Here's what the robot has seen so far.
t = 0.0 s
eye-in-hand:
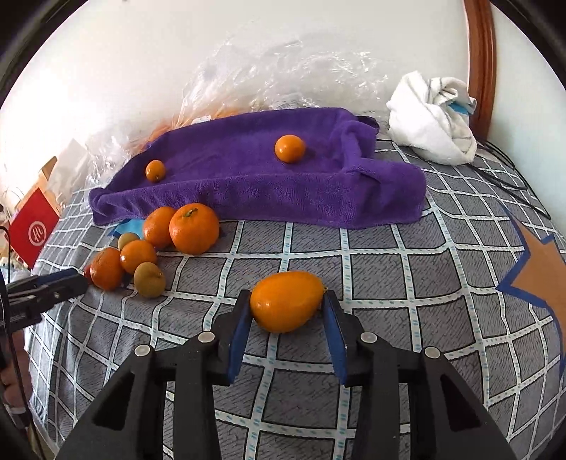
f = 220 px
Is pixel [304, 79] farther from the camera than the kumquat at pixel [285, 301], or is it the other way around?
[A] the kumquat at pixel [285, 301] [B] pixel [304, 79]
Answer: B
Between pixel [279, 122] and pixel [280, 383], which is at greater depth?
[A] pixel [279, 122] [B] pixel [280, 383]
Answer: A
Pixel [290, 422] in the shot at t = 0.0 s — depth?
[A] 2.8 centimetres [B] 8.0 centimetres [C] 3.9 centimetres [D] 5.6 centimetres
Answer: B
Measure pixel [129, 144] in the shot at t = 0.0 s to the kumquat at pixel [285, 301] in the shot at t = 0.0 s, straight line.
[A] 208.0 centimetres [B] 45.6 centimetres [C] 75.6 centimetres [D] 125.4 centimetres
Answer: B
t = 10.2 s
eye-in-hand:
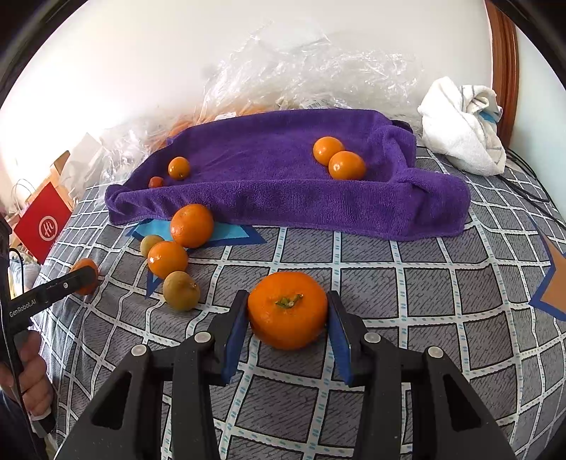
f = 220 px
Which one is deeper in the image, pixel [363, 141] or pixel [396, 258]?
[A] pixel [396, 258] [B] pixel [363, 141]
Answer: B
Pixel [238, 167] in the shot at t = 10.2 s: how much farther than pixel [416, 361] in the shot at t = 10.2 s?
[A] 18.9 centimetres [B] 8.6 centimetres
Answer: A
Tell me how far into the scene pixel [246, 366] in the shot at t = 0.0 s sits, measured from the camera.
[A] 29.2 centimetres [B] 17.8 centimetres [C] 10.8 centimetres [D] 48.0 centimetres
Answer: C
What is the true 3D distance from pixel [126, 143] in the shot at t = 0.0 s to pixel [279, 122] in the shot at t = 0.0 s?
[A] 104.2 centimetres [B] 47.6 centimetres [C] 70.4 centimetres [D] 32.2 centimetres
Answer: D
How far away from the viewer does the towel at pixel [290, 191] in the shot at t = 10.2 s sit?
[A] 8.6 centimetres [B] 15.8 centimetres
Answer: B
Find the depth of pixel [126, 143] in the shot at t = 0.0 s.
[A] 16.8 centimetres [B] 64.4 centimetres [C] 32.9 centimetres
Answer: C
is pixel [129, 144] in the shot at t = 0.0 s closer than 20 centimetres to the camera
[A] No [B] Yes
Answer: A
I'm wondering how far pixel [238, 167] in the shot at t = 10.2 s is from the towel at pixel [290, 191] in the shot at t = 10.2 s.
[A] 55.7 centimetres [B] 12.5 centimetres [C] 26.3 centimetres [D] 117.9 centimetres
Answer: B
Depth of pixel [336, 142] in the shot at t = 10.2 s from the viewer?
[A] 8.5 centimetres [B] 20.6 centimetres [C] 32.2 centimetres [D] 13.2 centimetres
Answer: B
